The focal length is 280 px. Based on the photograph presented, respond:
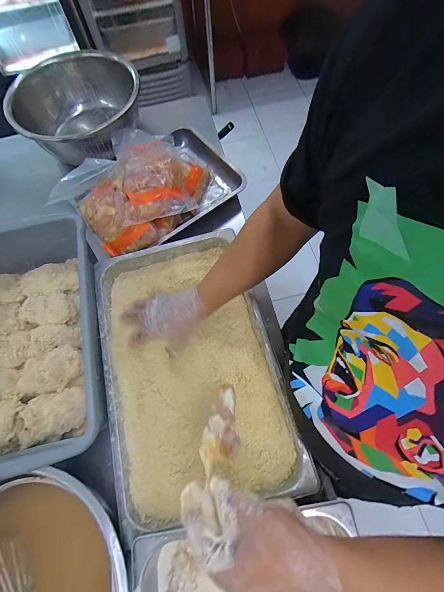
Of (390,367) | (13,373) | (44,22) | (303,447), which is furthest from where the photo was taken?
(44,22)

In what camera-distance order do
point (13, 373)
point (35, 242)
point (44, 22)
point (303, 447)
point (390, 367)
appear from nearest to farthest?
point (390, 367), point (303, 447), point (13, 373), point (35, 242), point (44, 22)

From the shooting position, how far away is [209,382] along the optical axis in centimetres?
57.3

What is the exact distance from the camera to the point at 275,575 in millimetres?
257

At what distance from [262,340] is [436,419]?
0.360 metres

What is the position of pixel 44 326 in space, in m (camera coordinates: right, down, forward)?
(-0.367, 0.063, 0.590)

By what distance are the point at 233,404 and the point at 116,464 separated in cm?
23.7

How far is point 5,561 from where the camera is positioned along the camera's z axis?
1.430 feet

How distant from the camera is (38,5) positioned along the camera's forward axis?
1504 millimetres

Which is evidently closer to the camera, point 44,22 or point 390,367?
point 390,367

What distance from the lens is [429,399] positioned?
207mm

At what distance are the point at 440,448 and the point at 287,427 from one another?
334 millimetres

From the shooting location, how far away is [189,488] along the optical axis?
36.1 centimetres

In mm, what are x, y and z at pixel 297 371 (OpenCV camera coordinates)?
(95, 96, 358)

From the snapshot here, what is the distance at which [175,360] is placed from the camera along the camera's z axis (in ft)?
1.917

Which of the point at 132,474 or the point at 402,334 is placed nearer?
the point at 402,334

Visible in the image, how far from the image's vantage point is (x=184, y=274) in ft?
2.160

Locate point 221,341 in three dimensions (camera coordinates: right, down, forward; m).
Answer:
(-0.001, 0.095, 0.595)

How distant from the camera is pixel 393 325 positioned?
0.684ft

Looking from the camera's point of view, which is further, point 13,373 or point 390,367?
point 13,373

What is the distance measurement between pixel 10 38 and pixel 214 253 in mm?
2157

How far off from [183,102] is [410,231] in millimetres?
2582

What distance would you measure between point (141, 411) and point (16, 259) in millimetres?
452
